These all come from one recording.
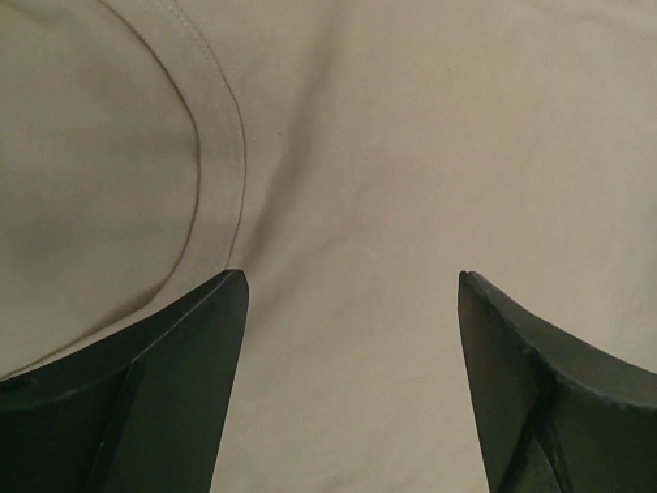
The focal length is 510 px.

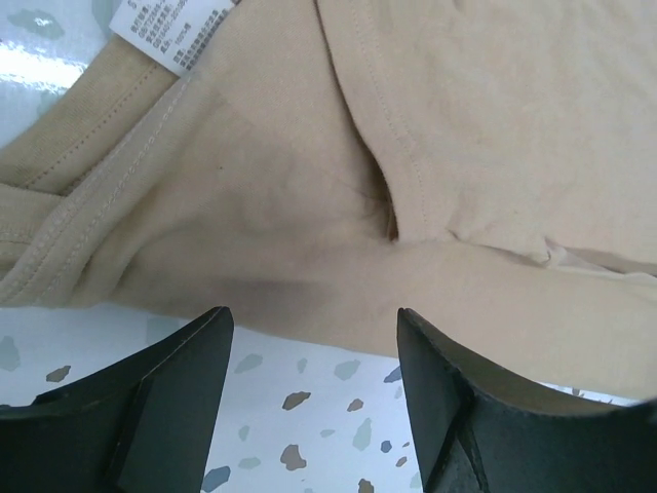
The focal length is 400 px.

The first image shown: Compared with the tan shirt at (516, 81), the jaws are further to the left in the image.
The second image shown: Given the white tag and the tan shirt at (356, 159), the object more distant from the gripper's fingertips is the white tag.
